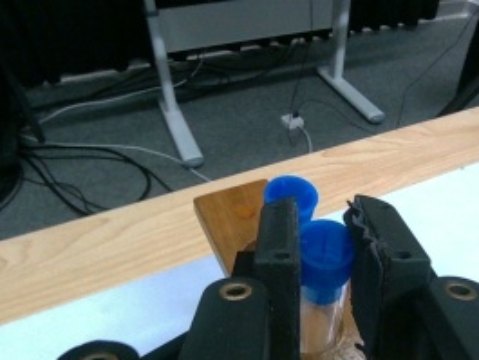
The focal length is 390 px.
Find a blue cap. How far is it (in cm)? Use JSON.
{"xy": [326, 237], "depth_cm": 9.5}
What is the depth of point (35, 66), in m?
1.642
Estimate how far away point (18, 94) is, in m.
1.133
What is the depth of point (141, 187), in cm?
124.6
